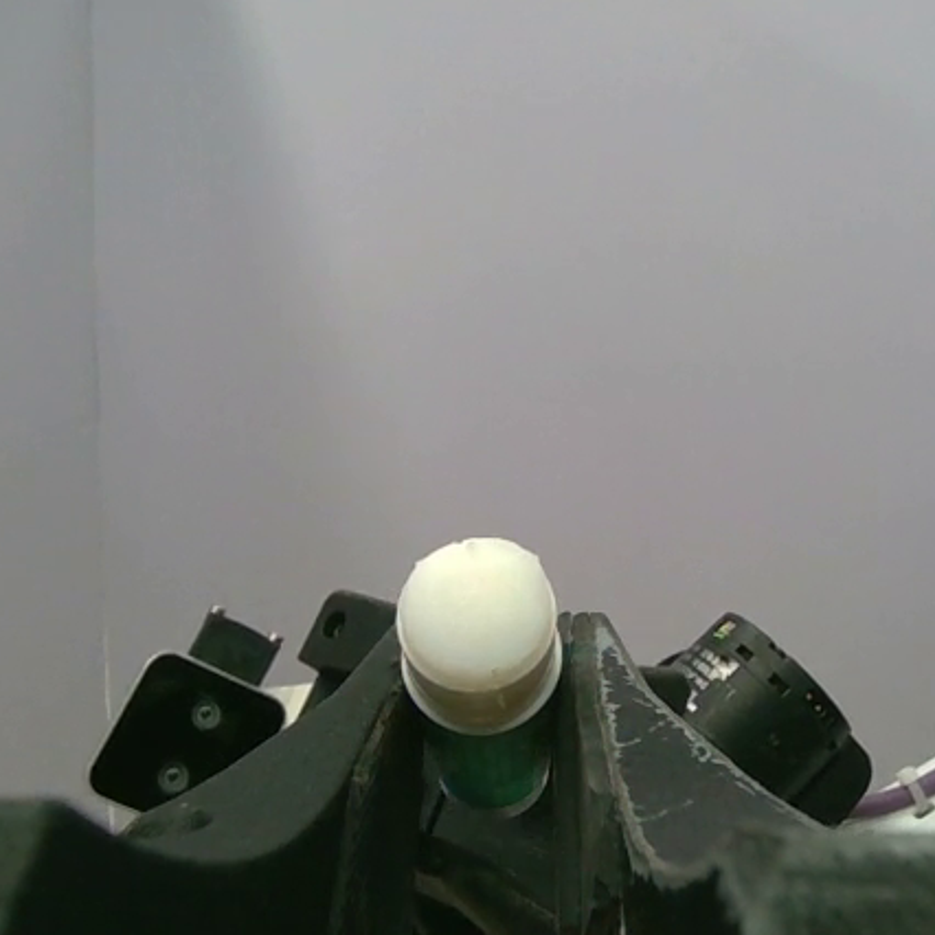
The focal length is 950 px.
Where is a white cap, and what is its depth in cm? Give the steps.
Pixel: (477, 609)
Opposite edges: (464, 540), (494, 728)
Apparent size = sqrt((494 - 464)**2 + (728 - 540)**2) = 190 px
Real size ~ 2.2 cm
Distance from the camera = focal length * real size / apparent size = 950 * 2.2 / 190 = 11.0 cm
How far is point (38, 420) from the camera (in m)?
0.735
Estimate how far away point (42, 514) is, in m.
0.739
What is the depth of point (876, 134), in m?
0.662
